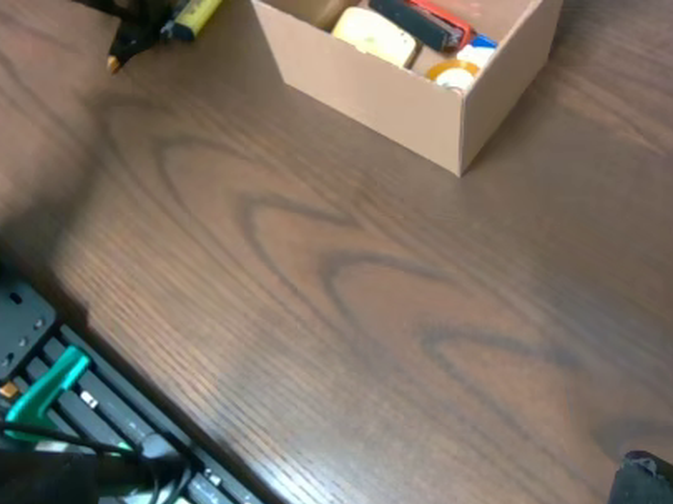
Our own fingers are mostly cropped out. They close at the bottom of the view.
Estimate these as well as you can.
[request] Advance the TCP 500 mm along its approach direction: would it remain short of the box at [437, 118]? (Y/N)
[reply] N
[request] Give me the in-plane correction for aiming the gripper at the box at [437, 118]. Give it in mm. Leave out the unit. Count left and up as positive.
[reply] -65, 26
